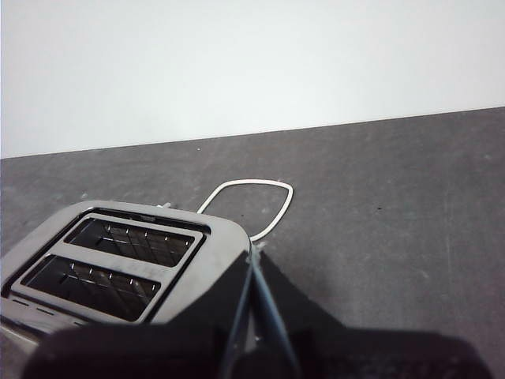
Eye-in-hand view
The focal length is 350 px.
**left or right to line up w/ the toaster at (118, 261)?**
left

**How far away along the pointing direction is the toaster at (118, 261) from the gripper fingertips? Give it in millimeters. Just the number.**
154

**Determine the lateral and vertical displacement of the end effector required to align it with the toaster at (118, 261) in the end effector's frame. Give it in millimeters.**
left by 123, down by 101

